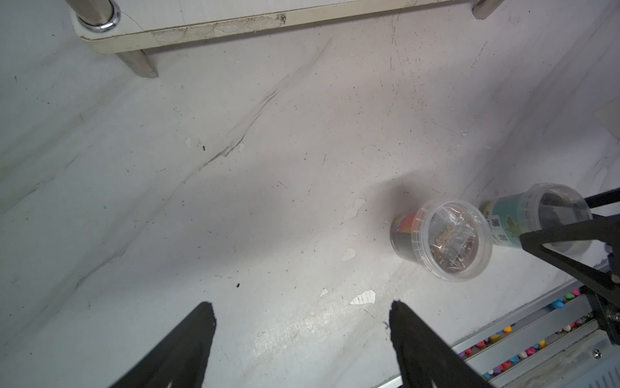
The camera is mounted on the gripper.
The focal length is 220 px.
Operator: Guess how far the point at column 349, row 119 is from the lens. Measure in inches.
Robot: 10 inches
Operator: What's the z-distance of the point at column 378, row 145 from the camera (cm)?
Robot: 27 centimetres
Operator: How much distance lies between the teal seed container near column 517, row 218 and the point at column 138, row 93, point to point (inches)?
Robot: 16 inches
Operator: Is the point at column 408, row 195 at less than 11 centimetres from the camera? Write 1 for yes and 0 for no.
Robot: 0
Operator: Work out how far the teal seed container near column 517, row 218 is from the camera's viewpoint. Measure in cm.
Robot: 22 centimetres
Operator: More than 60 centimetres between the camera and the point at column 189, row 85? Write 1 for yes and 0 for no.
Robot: 0
